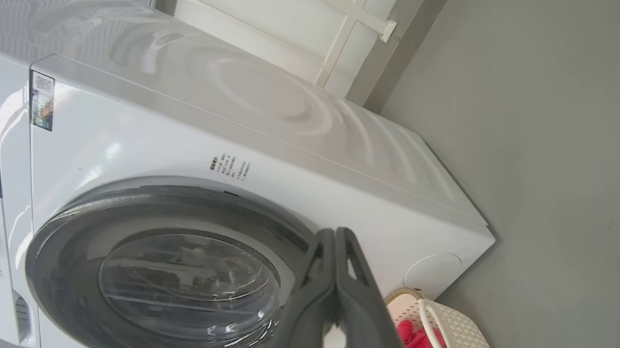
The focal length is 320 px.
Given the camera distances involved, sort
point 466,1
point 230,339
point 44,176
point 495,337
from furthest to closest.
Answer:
point 466,1 → point 230,339 → point 495,337 → point 44,176

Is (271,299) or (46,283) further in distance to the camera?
(271,299)

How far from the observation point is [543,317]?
0.455 metres

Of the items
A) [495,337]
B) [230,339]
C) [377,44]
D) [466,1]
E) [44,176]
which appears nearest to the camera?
[44,176]

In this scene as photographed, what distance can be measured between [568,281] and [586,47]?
16.79 inches

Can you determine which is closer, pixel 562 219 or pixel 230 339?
pixel 562 219

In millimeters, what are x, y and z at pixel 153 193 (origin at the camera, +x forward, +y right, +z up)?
(410, -197, -26)

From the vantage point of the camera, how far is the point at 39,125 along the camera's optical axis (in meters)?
0.400

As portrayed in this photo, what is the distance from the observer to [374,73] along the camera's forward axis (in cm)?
139.2

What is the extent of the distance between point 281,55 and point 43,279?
1.141 m

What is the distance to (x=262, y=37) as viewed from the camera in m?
1.325

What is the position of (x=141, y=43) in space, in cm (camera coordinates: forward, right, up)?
(57.6, -28.4, 21.9)

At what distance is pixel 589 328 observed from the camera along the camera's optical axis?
1.284 feet

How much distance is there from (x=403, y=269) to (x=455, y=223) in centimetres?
11.8

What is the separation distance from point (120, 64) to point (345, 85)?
1.083 meters

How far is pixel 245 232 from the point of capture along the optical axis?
44.6 centimetres

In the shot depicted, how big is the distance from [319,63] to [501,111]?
84.1 cm

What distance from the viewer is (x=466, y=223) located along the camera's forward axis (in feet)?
1.797

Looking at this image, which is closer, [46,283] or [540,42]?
[46,283]

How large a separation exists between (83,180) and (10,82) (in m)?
0.132

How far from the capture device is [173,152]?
42.4cm

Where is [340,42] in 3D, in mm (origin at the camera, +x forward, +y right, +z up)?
(1320, 118, 515)

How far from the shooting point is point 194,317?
61.0 centimetres
